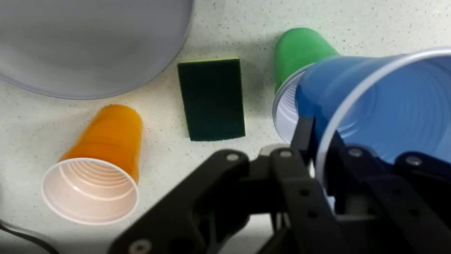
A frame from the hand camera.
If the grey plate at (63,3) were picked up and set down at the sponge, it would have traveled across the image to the right.
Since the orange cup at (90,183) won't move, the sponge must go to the left in the image to meet it.
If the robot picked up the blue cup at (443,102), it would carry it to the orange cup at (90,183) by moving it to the left in the frame.
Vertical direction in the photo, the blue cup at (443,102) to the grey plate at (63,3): up.
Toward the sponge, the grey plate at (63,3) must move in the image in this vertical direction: down.
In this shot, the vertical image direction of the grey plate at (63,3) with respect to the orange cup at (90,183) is up.
